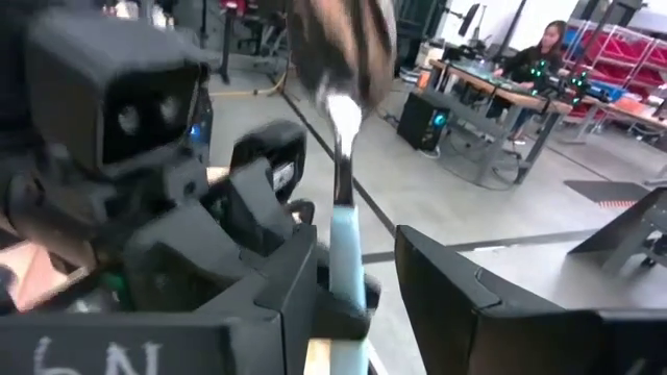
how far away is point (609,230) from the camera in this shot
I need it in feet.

About 7.6 feet.

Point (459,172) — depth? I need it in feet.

About 10.5 feet.

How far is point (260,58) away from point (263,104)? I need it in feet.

About 5.0 feet.

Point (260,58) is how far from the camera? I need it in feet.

About 15.9 feet.

